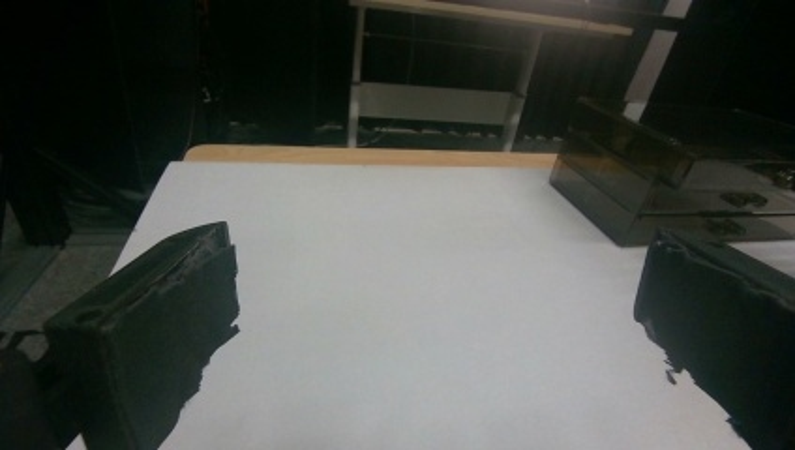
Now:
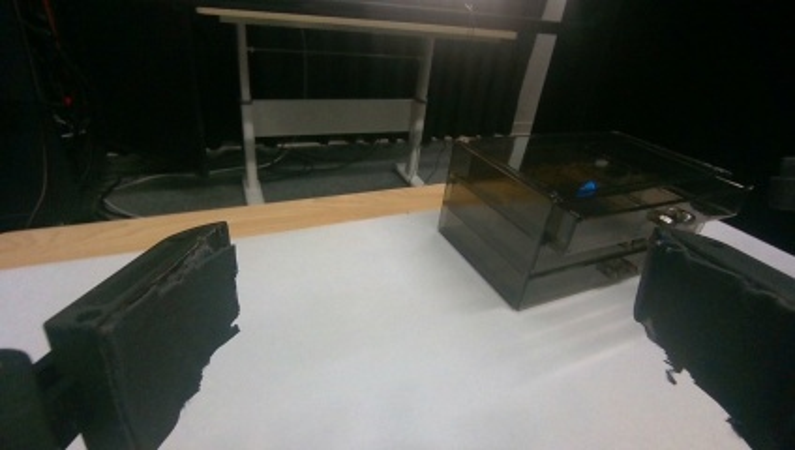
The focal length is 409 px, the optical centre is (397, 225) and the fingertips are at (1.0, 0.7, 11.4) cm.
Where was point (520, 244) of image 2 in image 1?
[632, 187]
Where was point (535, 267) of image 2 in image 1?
[645, 207]
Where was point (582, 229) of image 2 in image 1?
[698, 169]
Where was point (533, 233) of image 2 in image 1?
[647, 175]
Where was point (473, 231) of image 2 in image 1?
[585, 179]
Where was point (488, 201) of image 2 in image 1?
[604, 150]
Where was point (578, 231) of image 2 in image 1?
[694, 171]
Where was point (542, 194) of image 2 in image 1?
[661, 138]
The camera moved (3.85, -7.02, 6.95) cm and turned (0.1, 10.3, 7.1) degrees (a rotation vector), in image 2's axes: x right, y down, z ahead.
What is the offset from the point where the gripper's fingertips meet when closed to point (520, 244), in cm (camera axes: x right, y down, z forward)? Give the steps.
In image 1: (632, 187)
Lens distortion: small
Corrected for the turn = (632, 187) rotated by (-0.1, -10.3, -7.1) degrees = (537, 169)
Disparity in y = 169 - 244 = -75 px
Pixels from centre = 169 - 225 = -56 px
Depth = (focal length × move down - pixels from centre × move ahead) / disparity = (409 × (-7.02) - (-56) × 6.95) / (-75) = (-2871.18 - (-389.2)) / (-75) = -2481.98 / (-75) = 33.1 cm
Right of the camera = (x - centre x) × depth / focal length = (520 - 397) × 33.1 / 409 = 10.0 cm
Down from the camera = (y - centre y) × depth / focal length = (244 - 225) × 33.1 / 409 = 1.5 cm
From the fingertips = (right, down, depth) - fingertips = (10.0, 1.5, 33.1) - (1.0, 0.7, 11.4) = (9.0, 0.8, 21.7) cm
Is that point where the fingertips would close? no
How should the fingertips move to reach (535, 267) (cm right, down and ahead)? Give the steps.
In image 1: (645, 207)
Lens distortion: small
Corrected for the turn = (645, 207) rotated by (-0.1, -10.3, -7.1) degrees = (550, 186)
Disparity in y = 186 - 267 = -81 px
Pixels from centre = 186 - 225 = -39 px
Depth = (focal length × move down - pixels from centre × move ahead) / disparity = (409 × (-7.02) - (-39) × 6.95) / (-81) = (-2871.18 - (-271.05)) / (-81) = -2600.13 / (-81) = 32.1 cm
Right of the camera = (x - centre x) × depth / focal length = (535 - 397) × 32.1 / 409 = 10.8 cm
Down from the camera = (y - centre y) × depth / focal length = (267 - 225) × 32.1 / 409 = 3.3 cm
From the fingertips = (right, down, depth) - fingertips = (10.8, 3.3, 32.1) - (1.0, 0.7, 11.4) = (9.8, 2.6, 20.7) cm
Is that point where the fingertips would close? no
